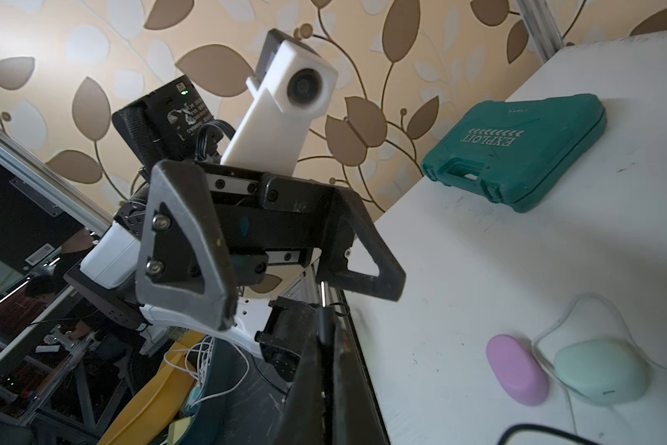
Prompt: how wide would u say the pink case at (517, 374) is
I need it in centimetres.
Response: 4.1 cm.

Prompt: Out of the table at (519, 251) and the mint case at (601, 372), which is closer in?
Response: The mint case.

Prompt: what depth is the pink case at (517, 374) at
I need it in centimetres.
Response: 27.3 cm.

